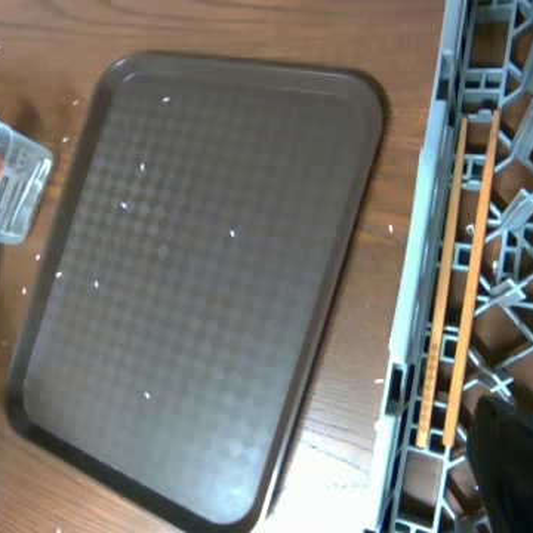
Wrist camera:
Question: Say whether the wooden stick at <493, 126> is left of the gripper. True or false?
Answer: False

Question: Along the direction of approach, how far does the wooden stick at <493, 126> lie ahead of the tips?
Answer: About 28.2 centimeters

